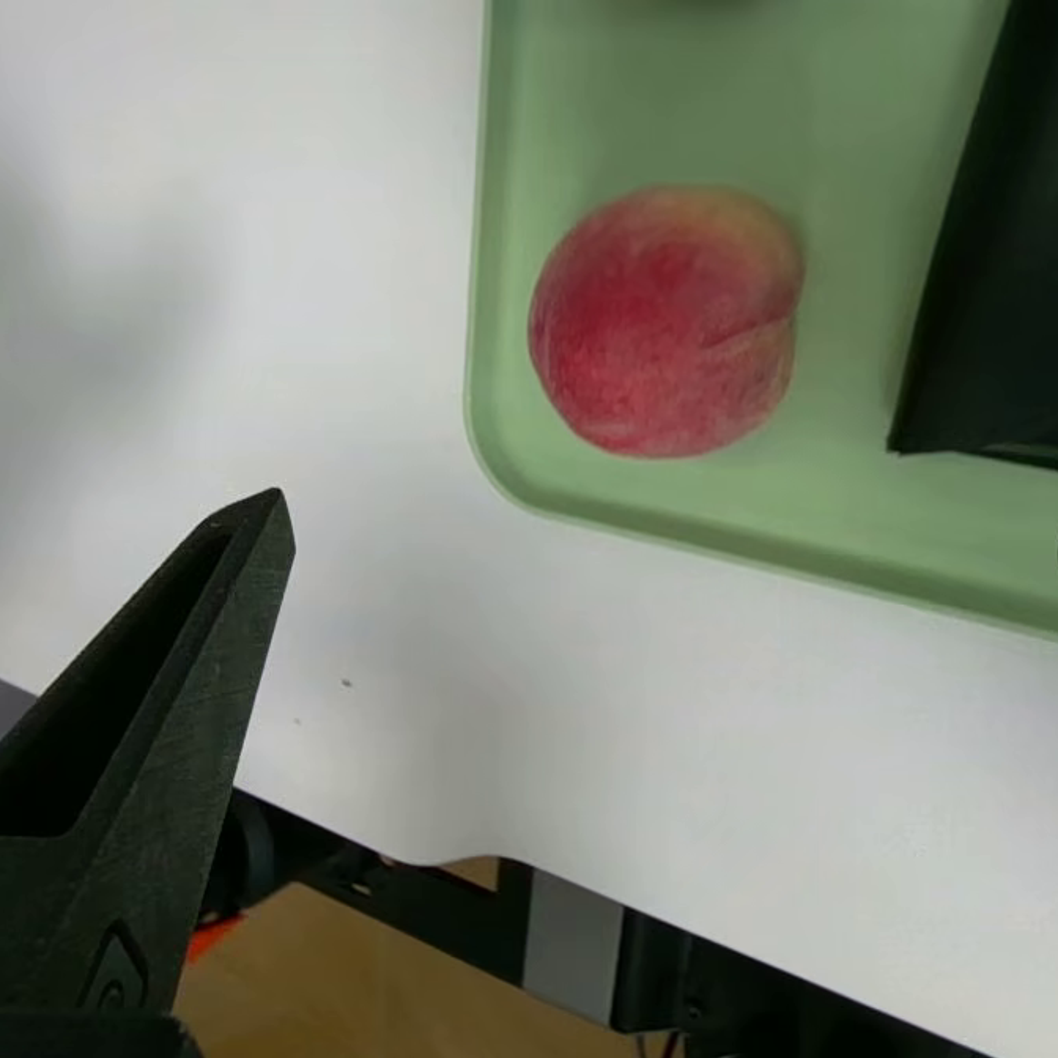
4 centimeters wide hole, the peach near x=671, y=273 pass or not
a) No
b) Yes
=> a
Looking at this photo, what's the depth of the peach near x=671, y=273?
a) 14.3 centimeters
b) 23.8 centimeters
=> b
